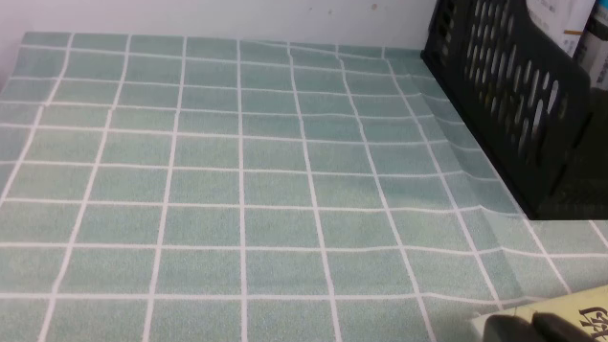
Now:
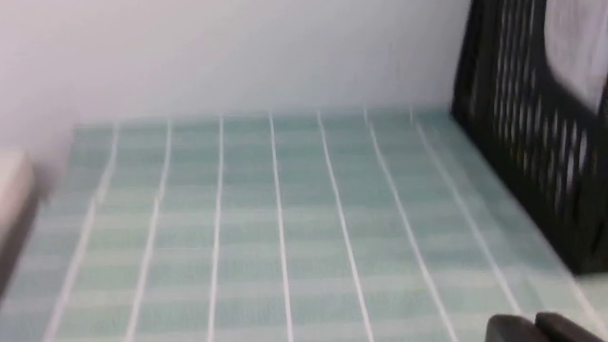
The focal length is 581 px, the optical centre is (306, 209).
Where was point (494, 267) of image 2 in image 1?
[452, 204]
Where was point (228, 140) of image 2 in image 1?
[191, 60]
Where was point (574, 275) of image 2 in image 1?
[530, 216]
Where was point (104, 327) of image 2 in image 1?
[46, 230]
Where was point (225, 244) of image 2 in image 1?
[181, 161]
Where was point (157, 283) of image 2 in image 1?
[105, 192]
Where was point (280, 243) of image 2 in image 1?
[238, 164]
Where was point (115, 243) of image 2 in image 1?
[62, 150]
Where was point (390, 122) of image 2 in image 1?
[360, 58]
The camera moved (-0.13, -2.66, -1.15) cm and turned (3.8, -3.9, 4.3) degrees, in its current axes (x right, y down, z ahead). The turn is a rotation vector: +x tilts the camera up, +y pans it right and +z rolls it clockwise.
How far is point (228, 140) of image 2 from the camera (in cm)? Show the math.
Same point in image 1: (191, 60)
Lens distortion: small
Without the rotation = (191, 60) rotated by (-3.8, 3.9, -4.3) degrees = (224, 109)
Disparity in y = 109 - 140 = -31 px
Pixels from centre = 109 - 209 = -100 px
Depth = (focal length * move down - pixels from centre * move ahead) / disparity = (581 * (-2.66) - (-100) * (-1.15)) / (-31) = (-1545.46 - 115) / (-31) = -1660.46 / (-31) = 53.6 cm
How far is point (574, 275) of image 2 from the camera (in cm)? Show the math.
Same point in image 1: (530, 216)
Lens distortion: small
Without the rotation = (530, 216) rotated by (-3.8, 3.9, -4.3) degrees = (579, 236)
Disparity in y = 236 - 275 = -39 px
Pixels from centre = 236 - 209 = 27 px
Depth = (focal length * move down - pixels from centre * move ahead) / disparity = (581 * (-2.66) - 27 * (-1.15)) / (-39) = (-1545.46 - (-31.05)) / (-39) = -1514.41 / (-39) = 38.8 cm
